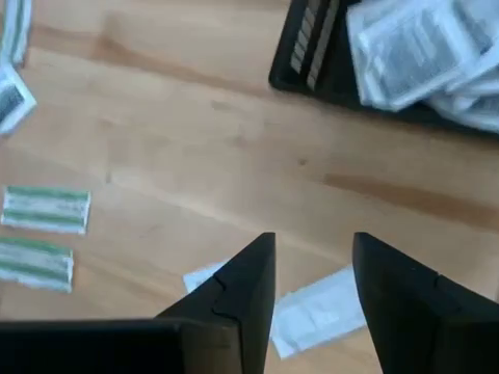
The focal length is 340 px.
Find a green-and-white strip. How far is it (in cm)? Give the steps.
Pixel: (32, 263)
Edge pixels: (29, 285), (36, 241)
Span in the image = sqrt((36 - 29)**2 + (285 - 241)**2) = 45 px
Physical span ~ 3.6 cm
Depth = focal length * physical span / span in the image = 340 * 3.6 / 45 = 27.2 cm
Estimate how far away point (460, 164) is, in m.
0.196
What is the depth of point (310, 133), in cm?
22.0
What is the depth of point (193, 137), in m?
0.241
